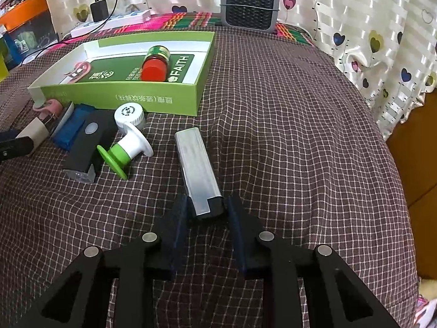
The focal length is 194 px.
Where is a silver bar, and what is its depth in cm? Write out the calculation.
Location: (197, 166)
Endpoints: (183, 177), (213, 170)
Size in the image = √((213 - 183)² + (177 - 170)²) = 31 px
Physical size ≈ 1.9 cm
Distance from the camera = focal length · physical size / size in the image = 194 · 1.9 / 31 = 11.9 cm
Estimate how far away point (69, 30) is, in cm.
46.6
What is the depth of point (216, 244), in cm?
11.0
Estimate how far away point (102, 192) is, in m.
0.130
